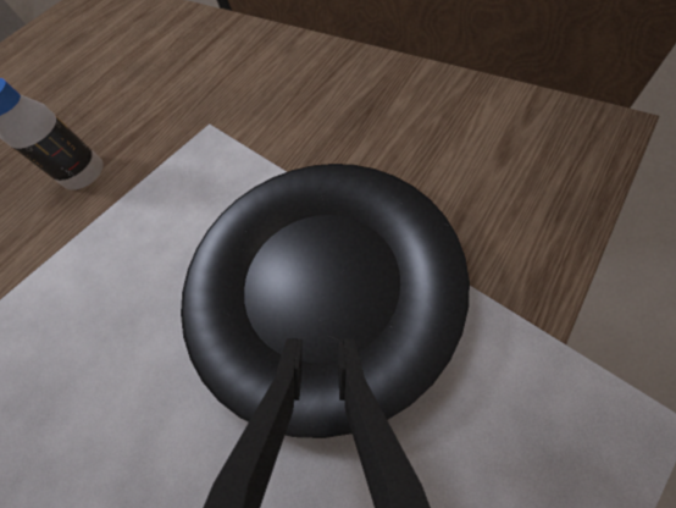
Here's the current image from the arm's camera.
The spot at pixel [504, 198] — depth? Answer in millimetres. 270 millimetres.
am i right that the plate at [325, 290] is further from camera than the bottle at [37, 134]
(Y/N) N
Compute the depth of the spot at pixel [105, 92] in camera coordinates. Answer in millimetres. 413 millimetres.
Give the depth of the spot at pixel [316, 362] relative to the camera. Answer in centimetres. Around 22.9 centimetres.
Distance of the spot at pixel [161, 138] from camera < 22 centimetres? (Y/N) N
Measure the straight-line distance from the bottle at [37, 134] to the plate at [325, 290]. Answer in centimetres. ~27.7 centimetres
